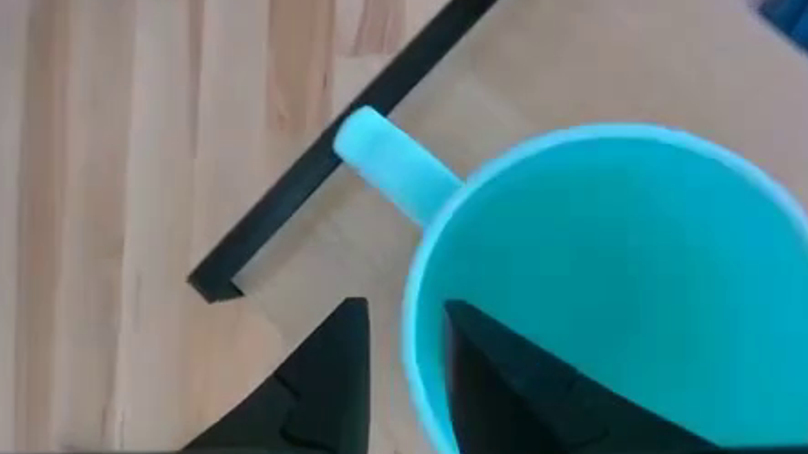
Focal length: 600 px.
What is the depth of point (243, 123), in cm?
38.0
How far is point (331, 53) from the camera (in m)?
0.38
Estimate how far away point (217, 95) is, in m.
0.38
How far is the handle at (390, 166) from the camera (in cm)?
14.0
